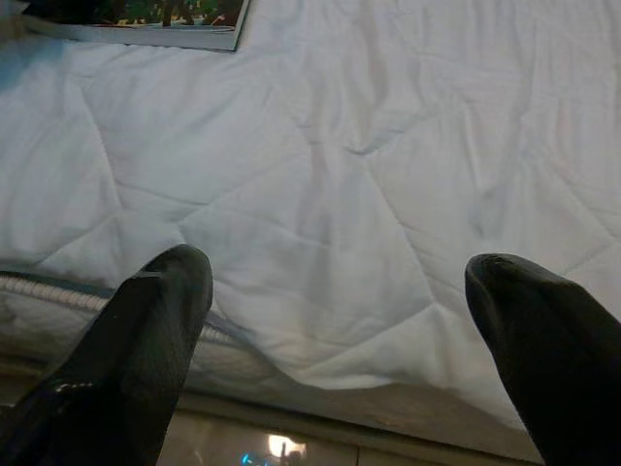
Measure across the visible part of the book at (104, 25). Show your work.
Actual span ≈ 14.3 cm
Edge pixels: (25, 25), (242, 25)
Span in pixels = 242 − 25 = 217 px
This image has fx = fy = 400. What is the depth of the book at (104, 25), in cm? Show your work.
Distance = focal length × actual span / span in pixels = 400 × 14.3 / 217 = 26.4 cm
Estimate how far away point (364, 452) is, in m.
0.730
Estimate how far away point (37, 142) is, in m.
0.240
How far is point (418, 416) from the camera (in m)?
0.305
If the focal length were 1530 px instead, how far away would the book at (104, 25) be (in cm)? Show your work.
Distance = focal length × actual span / span in pixels = 1530 × 14.3 / 217 = 100.8 cm
